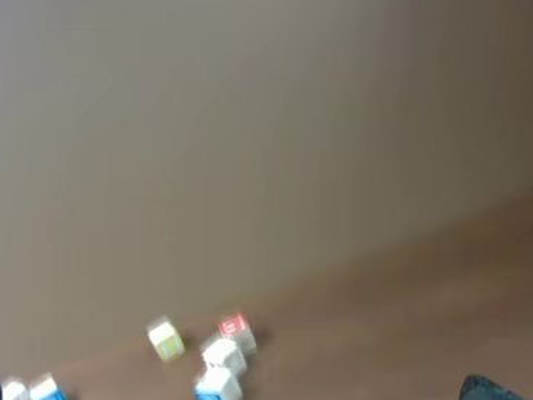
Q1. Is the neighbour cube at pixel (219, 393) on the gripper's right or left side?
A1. Left.

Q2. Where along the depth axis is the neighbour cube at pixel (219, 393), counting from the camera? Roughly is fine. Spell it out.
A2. Seventeen inches.

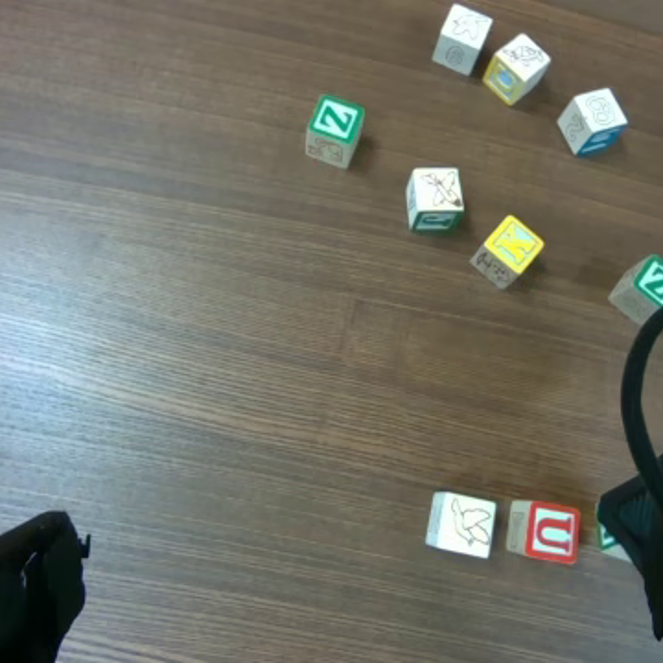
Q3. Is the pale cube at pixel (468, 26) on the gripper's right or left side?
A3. Right.

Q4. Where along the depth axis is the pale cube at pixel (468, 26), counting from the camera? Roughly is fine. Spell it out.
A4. Sixteen inches.

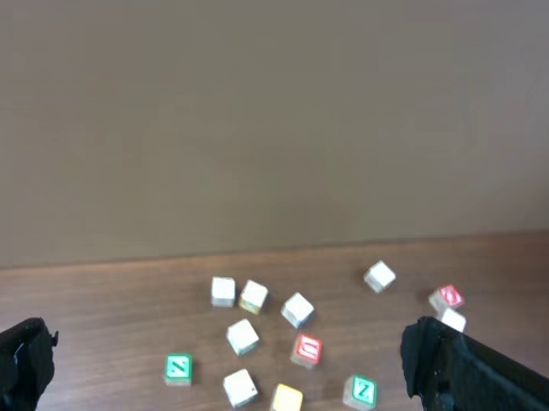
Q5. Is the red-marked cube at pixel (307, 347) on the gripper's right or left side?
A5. Right.

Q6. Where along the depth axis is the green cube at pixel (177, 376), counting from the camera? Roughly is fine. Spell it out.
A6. Eighteen inches.

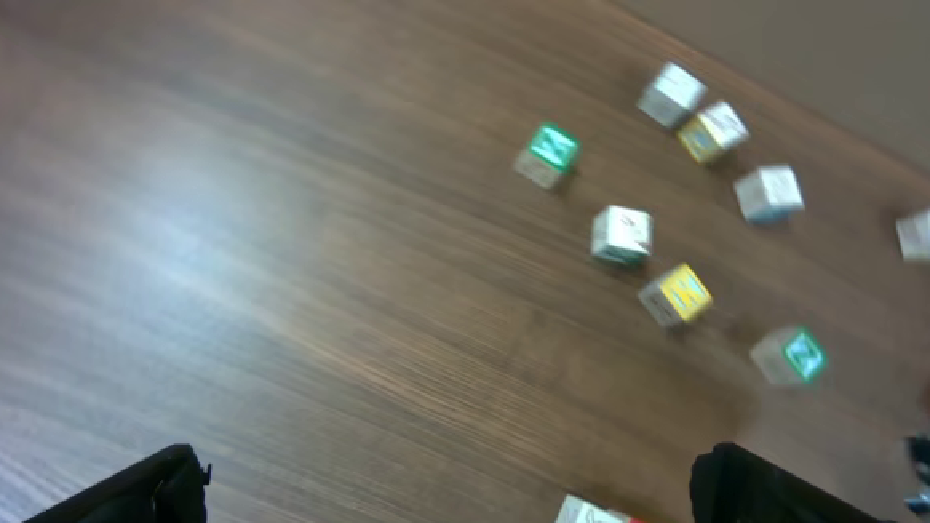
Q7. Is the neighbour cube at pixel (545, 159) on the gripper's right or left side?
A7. Right.

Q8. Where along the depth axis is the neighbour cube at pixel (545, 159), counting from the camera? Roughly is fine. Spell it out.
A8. Fourteen inches.

